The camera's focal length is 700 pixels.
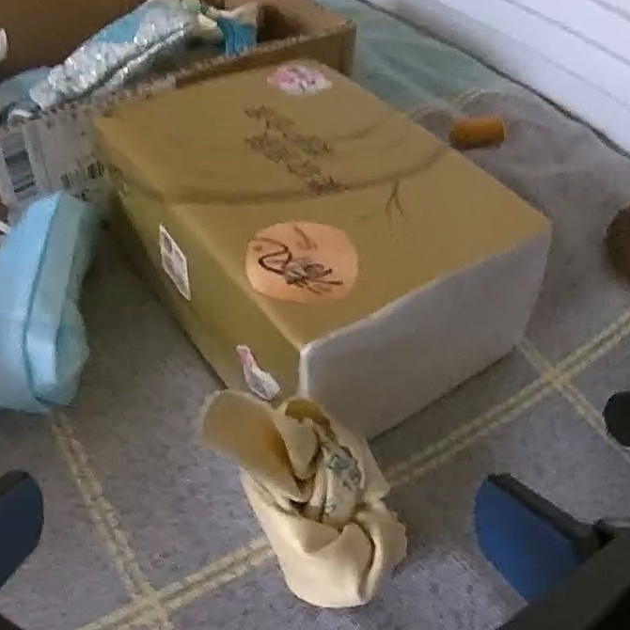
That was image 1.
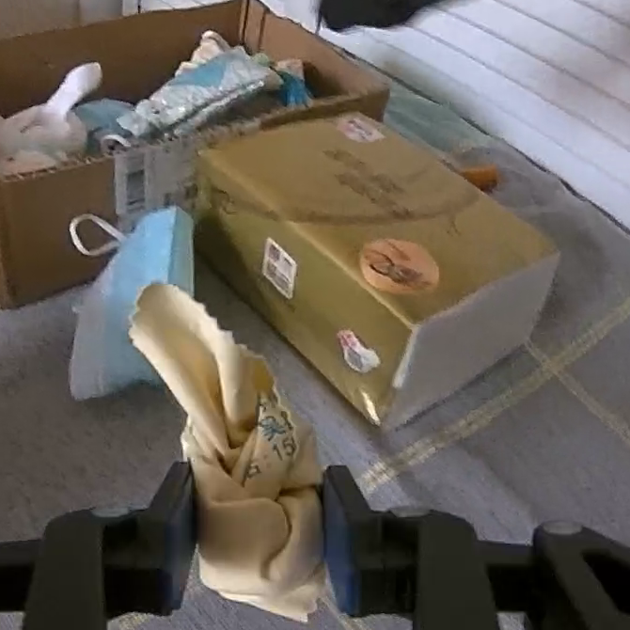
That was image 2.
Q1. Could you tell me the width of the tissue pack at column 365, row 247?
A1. about 143 mm

